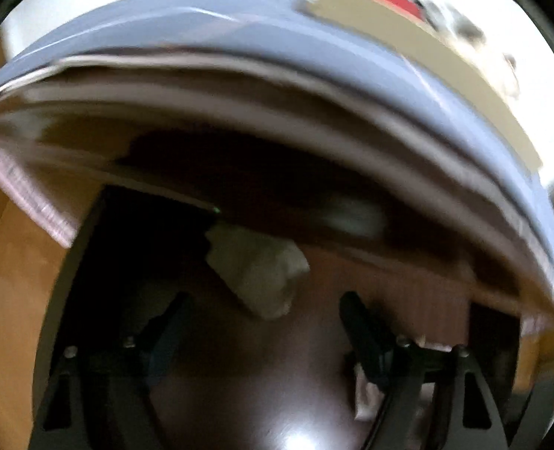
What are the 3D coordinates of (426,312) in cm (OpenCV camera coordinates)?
(16.8, 9.5, 19.9)

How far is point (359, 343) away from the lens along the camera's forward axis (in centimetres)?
8.6

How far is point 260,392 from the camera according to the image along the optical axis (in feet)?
0.434

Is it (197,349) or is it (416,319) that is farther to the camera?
(416,319)

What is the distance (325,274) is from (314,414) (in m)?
0.122

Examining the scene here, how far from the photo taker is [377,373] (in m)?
0.066

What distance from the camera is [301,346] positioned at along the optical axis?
158 mm

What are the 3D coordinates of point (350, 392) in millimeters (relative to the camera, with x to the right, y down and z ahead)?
(64, 140, 146)

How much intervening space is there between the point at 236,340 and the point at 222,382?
0.034 m

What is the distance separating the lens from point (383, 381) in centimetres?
6.2

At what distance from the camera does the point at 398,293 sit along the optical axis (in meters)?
0.203

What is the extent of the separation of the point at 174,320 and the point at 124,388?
49 millimetres

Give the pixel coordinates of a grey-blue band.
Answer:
(310, 41)

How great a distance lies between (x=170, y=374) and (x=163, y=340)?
0.262ft

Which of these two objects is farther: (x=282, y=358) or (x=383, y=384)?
(x=282, y=358)

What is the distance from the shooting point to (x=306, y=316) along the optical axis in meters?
0.172

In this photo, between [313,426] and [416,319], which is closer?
[313,426]

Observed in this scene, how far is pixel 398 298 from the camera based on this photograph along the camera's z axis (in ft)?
0.656
